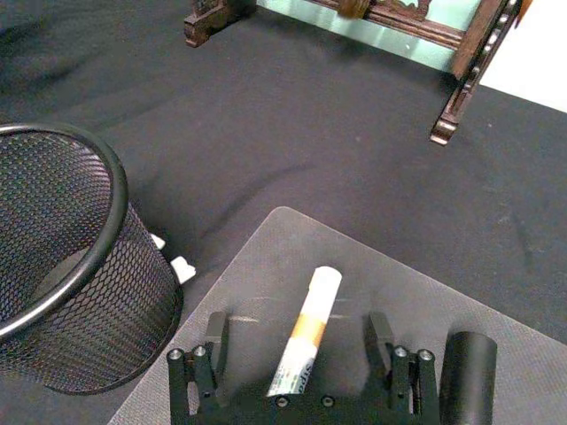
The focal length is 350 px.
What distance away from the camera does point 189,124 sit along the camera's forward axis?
280 millimetres

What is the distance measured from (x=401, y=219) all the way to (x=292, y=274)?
0.08m

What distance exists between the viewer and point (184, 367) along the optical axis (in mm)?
135

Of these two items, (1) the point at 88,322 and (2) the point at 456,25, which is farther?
(2) the point at 456,25

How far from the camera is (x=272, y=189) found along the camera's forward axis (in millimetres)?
242

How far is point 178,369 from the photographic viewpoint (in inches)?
5.16

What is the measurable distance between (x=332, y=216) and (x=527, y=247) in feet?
0.40

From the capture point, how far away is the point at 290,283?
0.20m

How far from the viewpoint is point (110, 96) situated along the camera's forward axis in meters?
0.30

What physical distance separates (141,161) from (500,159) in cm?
26.8

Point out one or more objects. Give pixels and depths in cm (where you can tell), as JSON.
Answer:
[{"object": "grey mat", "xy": [425, 292], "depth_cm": 19.8}, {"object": "water-based marker", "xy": [318, 296]}]

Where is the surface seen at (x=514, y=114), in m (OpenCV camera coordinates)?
(0.196, -0.083, 0.291)

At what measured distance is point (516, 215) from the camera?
23.1 centimetres

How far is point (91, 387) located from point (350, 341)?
0.420 ft

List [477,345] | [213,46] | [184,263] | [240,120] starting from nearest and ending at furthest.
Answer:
[477,345] → [184,263] → [240,120] → [213,46]

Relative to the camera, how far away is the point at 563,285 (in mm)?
203

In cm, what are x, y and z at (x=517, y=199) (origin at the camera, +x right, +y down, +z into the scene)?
(16.3, -0.9, 23.8)

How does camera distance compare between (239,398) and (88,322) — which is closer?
(88,322)
